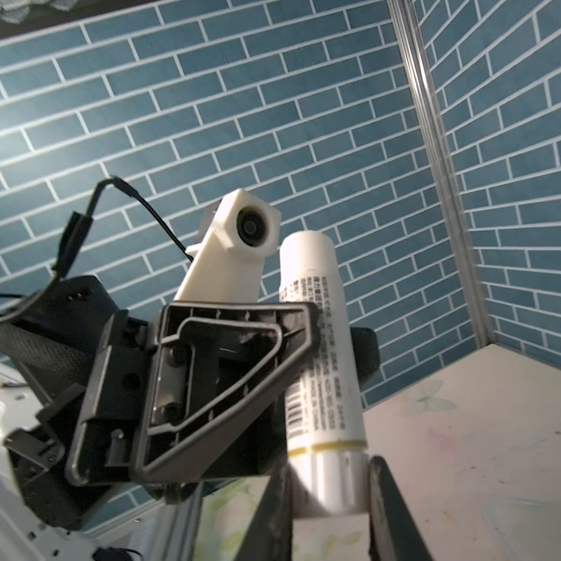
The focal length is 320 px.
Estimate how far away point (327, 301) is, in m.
0.113
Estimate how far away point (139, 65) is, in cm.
56.6
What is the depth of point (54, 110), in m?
0.545
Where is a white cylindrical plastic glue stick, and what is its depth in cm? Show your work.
Location: (324, 410)
Endpoints: (310, 231), (332, 515)
Size in pixels = sqrt((332 - 310)^2 + (515 - 231)^2) = 285 px
Physical size ≈ 9.1 cm
Distance from the camera = focal length * physical size / size in pixels = 320 * 9.1 / 285 = 10.2 cm
